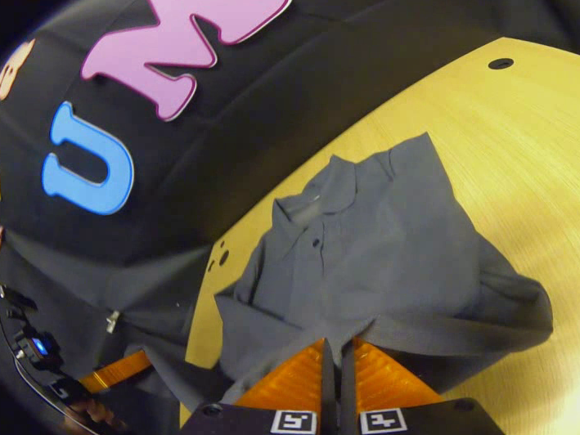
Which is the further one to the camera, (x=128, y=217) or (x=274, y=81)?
(x=128, y=217)

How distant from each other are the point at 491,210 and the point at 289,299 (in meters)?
0.305

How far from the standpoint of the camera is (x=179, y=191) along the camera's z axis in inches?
25.20

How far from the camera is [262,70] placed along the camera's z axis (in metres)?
0.426

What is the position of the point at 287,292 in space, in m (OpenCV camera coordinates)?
(-0.006, 0.131, 0.392)

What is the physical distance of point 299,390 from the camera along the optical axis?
86 millimetres

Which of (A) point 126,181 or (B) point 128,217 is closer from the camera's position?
(A) point 126,181

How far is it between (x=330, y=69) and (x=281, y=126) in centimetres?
17.4

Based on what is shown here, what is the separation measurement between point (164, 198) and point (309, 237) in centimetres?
44.6

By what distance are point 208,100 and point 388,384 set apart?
55.6cm

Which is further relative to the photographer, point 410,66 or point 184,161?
point 184,161

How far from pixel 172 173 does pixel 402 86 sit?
578 millimetres

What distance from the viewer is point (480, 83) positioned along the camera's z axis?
30.6cm

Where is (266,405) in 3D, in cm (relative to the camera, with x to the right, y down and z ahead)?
(-1.3, 8.0, 7.6)

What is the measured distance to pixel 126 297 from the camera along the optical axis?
747 mm

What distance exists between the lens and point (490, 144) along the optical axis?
24.8 centimetres

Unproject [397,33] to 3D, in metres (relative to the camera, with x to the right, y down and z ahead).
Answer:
(0.188, -0.413, 0.358)

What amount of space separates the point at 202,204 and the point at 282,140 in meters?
0.294

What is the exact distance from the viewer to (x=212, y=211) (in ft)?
2.328

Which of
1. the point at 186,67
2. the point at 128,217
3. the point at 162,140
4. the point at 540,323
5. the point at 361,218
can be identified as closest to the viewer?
the point at 540,323

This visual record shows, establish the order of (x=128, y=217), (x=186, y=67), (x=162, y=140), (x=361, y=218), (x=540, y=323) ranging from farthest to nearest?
(x=128, y=217)
(x=162, y=140)
(x=186, y=67)
(x=361, y=218)
(x=540, y=323)

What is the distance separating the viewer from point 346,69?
434 millimetres

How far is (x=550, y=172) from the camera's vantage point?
165 mm
